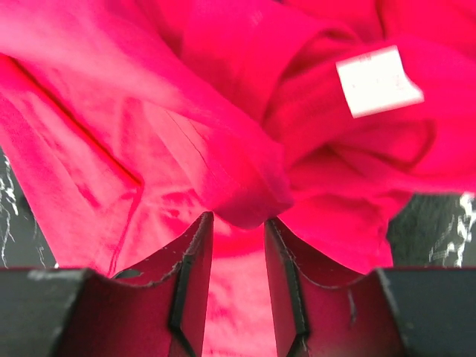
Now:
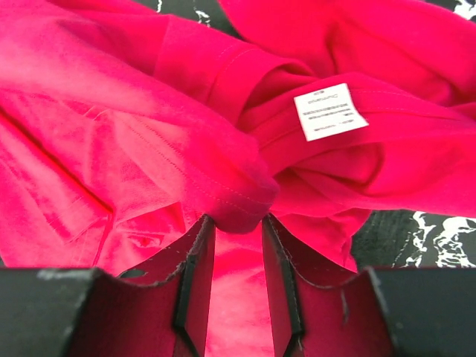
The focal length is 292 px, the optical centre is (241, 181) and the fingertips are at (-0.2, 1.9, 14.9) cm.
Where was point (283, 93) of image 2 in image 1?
[325, 62]
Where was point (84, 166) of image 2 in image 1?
[114, 138]
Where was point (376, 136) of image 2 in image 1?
[430, 111]
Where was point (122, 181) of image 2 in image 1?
[150, 156]
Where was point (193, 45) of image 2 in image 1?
[226, 13]
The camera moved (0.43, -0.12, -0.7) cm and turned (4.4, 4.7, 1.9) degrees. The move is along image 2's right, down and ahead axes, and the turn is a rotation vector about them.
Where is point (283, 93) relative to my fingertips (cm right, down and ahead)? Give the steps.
Match in image 1: (325, 62)
Lens distortion: small
Corrected for the turn = (325, 62) rotated by (-4.4, -4.7, -1.9) degrees = (294, 87)
Parallax in x = 294 - 283 = 11 px
Pixels from centre = 294 - 241 = 53 px
Depth = (focal length * move right - pixels from centre * move ahead) / parallax = (292 * 0.43 - 53 * (-0.7)) / 11 = (125.56 - (-37.1)) / 11 = 162.66 / 11 = 14.8 cm
Right of the camera = (x - centre x) * depth / focal length = (283 - 241) * 14.8 / 292 = 2.1 cm
Down from the camera = (y - centre y) * depth / focal length = (93 - 181) * 14.8 / 292 = -4.5 cm
From the fingertips = (right, down, depth) - fingertips = (2.1, -4.5, 14.8) - (-0.2, 1.9, 14.9) = (2.3, -6.4, -0.1) cm
Between the fingers? no
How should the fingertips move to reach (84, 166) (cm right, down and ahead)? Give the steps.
Match in image 1: (114, 138)
Lens distortion: small
Corrected for the turn = (114, 138) rotated by (-4.4, -4.7, -1.9) degrees = (85, 164)
Parallax in y = 164 - 166 = -2 px, too small to triangulate
Estimated depth: about 22.8 cm
Right of the camera = (x - centre x) * depth / focal length = (84 - 241) * 22.8 / 292 = -12.3 cm
Down from the camera = (y - centre y) * depth / focal length = (166 - 181) * 22.8 / 292 = -1.2 cm
From the fingertips = (right, down, depth) - fingertips = (-12.3, -1.2, 22.8) - (-0.2, 1.9, 14.9) = (-12.1, -3.1, 7.9) cm
Between the fingers? no
